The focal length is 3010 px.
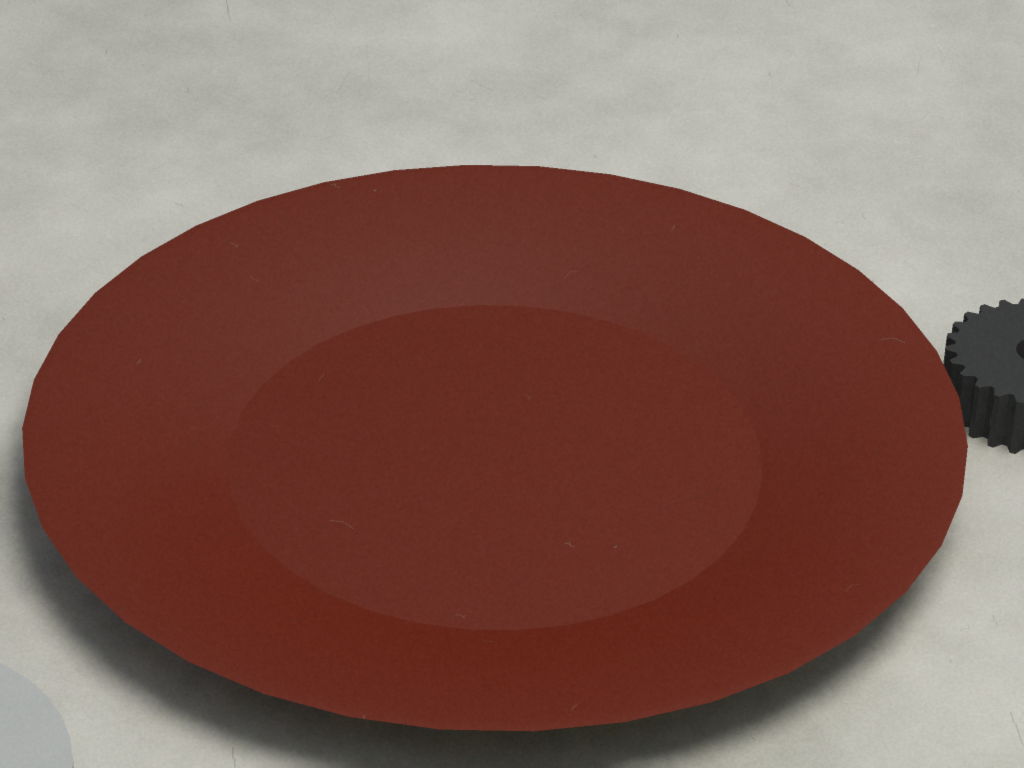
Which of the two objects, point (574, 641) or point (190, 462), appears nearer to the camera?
point (574, 641)

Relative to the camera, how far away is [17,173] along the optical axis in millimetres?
893

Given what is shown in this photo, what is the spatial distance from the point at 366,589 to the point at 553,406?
0.292 ft

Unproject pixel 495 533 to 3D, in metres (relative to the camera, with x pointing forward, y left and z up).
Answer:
(0.752, 0.004, -0.037)

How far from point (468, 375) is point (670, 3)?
0.734 ft

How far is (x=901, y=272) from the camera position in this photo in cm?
85.7

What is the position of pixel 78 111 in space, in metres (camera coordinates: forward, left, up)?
(0.922, 0.133, 0.083)

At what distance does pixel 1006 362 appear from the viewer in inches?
31.22

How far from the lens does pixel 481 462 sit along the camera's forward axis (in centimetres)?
77.5

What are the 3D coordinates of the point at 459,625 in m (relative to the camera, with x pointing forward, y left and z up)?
(0.723, 0.013, -0.058)

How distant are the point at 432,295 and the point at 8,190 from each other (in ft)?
0.458

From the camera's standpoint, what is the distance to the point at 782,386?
0.798 meters

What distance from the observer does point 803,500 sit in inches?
29.85

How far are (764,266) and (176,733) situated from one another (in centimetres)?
23.0

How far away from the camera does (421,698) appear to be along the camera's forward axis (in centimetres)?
68.5

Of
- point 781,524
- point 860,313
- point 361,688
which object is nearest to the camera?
point 361,688

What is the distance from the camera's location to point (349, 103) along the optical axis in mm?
928

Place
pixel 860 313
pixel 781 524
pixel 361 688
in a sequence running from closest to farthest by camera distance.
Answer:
pixel 361 688
pixel 781 524
pixel 860 313

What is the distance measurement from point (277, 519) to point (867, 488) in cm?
14.8

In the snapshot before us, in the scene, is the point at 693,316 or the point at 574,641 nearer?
the point at 574,641

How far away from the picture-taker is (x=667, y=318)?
2.707 ft

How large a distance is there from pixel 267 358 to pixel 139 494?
2.88 inches

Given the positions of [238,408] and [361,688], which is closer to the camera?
[361,688]
